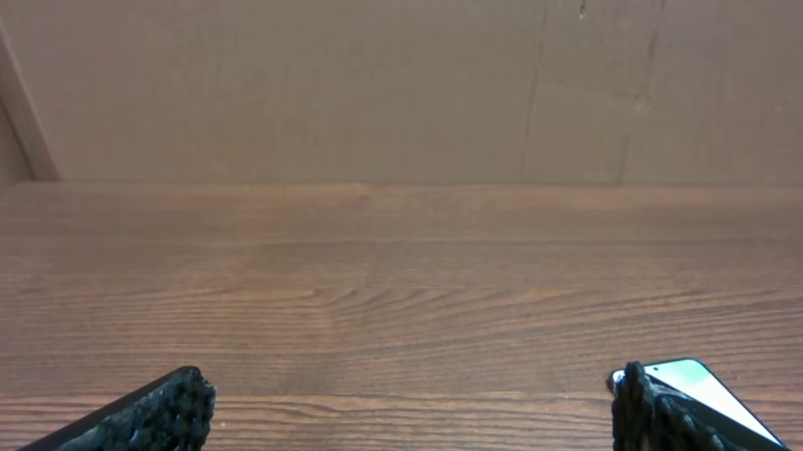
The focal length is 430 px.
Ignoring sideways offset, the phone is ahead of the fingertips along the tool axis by 16 cm.
